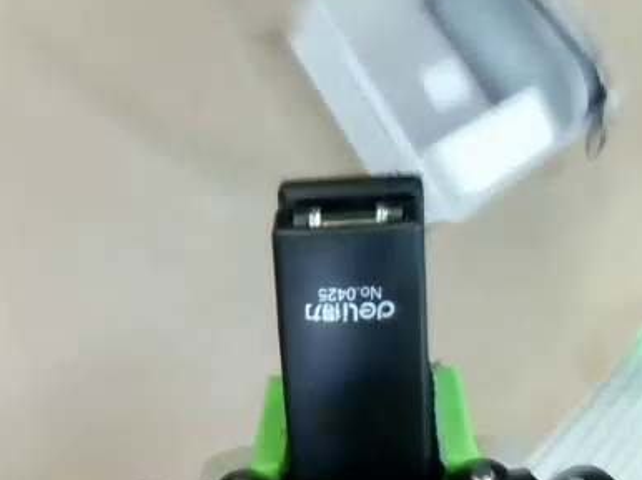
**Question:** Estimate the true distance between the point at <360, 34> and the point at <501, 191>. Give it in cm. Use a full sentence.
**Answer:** The straight-line distance between the point at <360, 34> and the point at <501, 191> is 20.0 centimetres.

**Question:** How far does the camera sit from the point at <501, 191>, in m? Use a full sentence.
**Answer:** The range from the camera to the point at <501, 191> is 0.554 metres.

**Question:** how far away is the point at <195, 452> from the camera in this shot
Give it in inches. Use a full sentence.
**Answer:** From where the picture was taken, the point at <195, 452> is about 15.4 inches away.

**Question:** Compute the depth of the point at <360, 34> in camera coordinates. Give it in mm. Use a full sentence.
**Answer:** From the lens, the point at <360, 34> is about 532 millimetres away.

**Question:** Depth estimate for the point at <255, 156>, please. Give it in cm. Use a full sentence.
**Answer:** In camera coordinates, the point at <255, 156> has a depth of 46.2 centimetres.

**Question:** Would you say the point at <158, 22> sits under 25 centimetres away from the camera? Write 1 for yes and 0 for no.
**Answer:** 0

